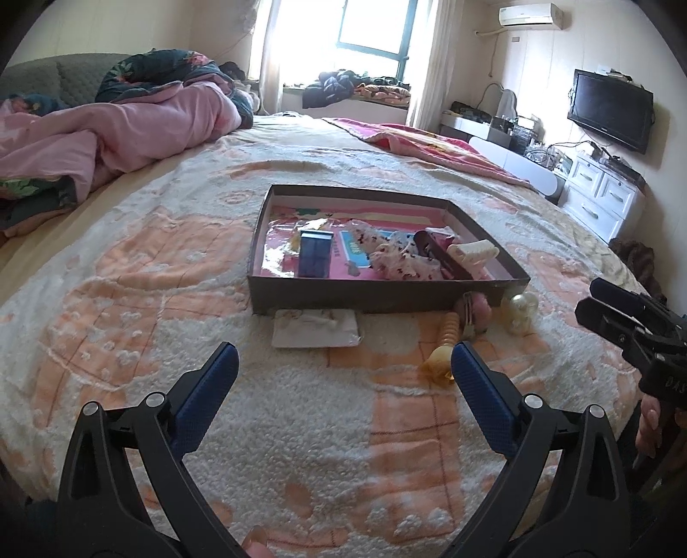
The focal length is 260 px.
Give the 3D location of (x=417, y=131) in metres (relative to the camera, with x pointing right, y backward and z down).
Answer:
(0.523, -1.597, -0.988)

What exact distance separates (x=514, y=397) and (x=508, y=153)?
92.61 inches

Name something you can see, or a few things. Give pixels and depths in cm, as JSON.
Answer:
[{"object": "white card", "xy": [315, 328], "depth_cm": 19.8}, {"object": "blue case", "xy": [315, 258], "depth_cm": 24.8}, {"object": "box", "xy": [387, 297], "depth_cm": 22.3}]

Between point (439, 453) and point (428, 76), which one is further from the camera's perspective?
point (428, 76)

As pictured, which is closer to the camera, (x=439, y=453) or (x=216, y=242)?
(x=439, y=453)

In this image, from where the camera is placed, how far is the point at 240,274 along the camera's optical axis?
0.838 feet

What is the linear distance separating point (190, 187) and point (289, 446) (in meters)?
0.474

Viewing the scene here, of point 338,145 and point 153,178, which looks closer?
point 153,178

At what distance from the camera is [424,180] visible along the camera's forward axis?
0.634m

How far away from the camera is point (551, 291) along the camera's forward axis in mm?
311

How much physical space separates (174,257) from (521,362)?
384mm

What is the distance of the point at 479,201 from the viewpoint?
598 millimetres

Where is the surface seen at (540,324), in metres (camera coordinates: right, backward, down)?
(0.233, -0.244, 0.060)

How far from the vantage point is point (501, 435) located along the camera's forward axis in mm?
61

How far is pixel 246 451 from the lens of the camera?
0.403ft

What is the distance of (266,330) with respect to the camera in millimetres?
202

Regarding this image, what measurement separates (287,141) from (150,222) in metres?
0.639

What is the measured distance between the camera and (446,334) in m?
0.205
